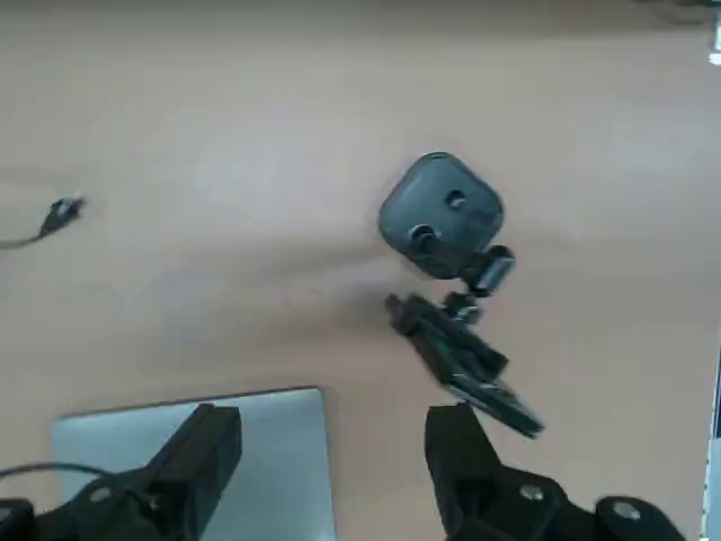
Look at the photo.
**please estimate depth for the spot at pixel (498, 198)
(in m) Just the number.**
0.500

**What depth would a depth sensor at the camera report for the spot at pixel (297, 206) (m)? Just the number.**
0.491

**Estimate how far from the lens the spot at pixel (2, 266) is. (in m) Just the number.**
0.460

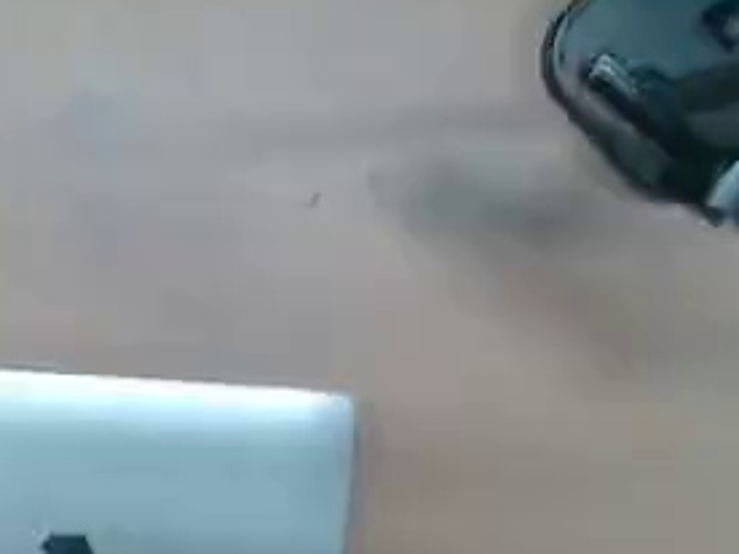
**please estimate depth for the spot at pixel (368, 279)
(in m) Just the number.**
0.573

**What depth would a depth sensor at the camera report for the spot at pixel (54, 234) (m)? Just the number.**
0.547

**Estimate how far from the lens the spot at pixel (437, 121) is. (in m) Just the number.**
0.576

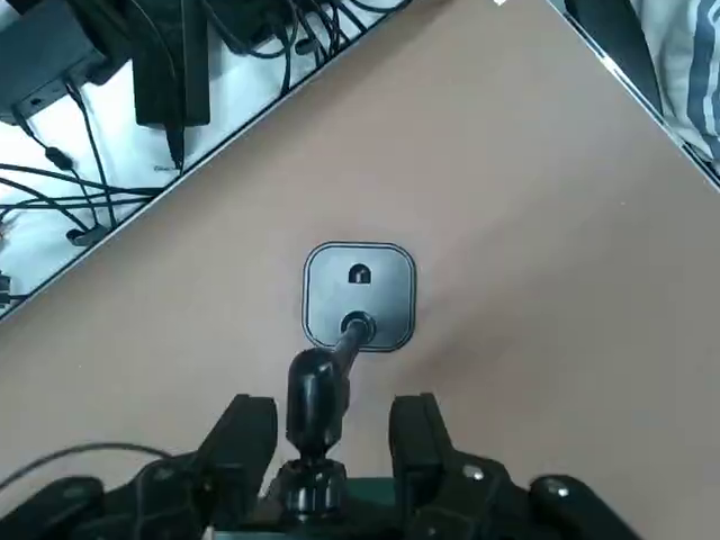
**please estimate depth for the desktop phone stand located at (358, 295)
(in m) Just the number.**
0.481

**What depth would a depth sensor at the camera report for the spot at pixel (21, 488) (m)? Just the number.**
0.498

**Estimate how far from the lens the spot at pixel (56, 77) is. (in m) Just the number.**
0.514

